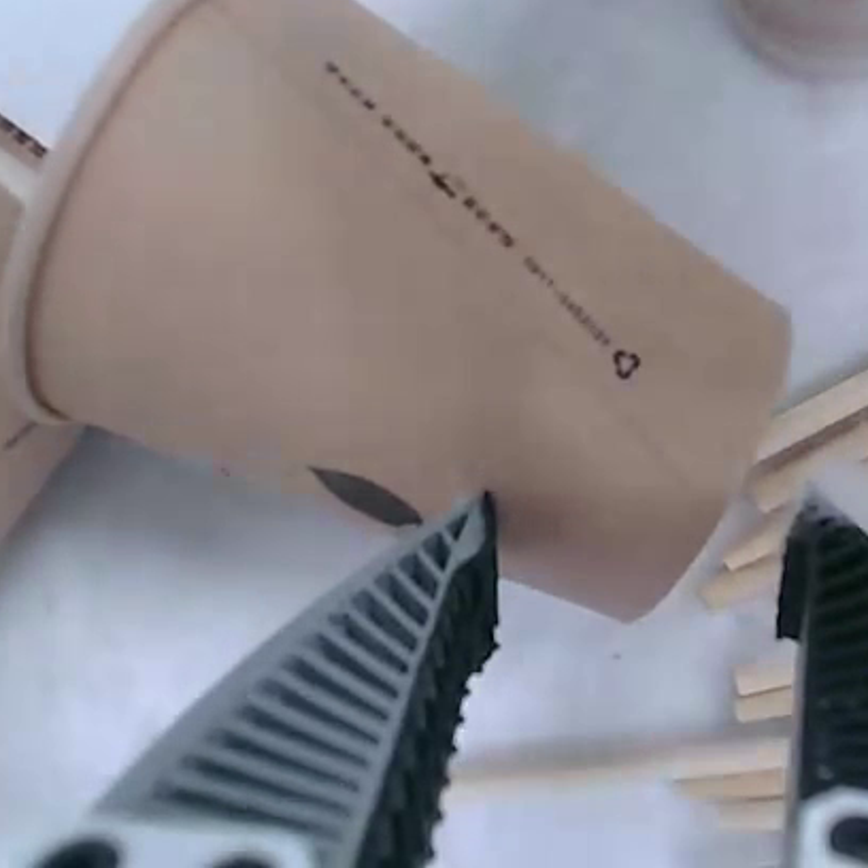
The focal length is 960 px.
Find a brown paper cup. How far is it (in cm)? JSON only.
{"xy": [294, 249], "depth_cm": 11.0}
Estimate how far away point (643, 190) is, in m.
0.17
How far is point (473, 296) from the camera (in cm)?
11.6
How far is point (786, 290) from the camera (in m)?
0.17
